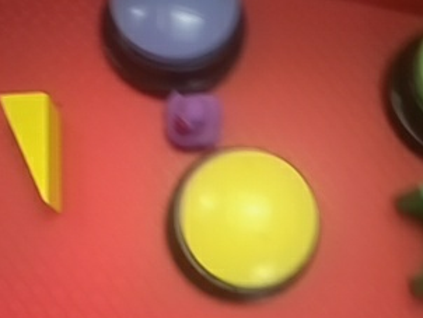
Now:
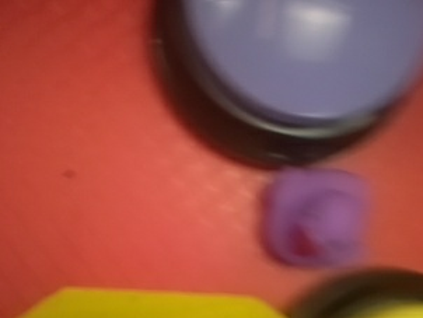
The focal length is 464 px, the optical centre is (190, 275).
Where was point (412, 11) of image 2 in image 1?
[224, 5]
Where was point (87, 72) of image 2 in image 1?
[69, 54]
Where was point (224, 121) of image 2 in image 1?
[136, 67]
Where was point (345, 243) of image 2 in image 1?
[202, 124]
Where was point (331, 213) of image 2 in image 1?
[192, 108]
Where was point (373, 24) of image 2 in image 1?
[203, 12]
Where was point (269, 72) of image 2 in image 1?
[152, 37]
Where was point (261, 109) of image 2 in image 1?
[150, 56]
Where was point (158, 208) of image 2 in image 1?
[108, 122]
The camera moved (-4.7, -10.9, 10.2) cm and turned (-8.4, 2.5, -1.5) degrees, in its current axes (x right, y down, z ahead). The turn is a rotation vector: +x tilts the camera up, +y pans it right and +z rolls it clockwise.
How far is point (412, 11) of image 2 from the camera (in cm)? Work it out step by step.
Same point in image 1: (224, 5)
Lens distortion: too large to triangulate
Depth by eye ≈ 11.9 cm
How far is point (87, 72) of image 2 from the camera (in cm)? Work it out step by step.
Same point in image 1: (69, 54)
Lens distortion: too large to triangulate
Depth by eye ≈ 14.6 cm
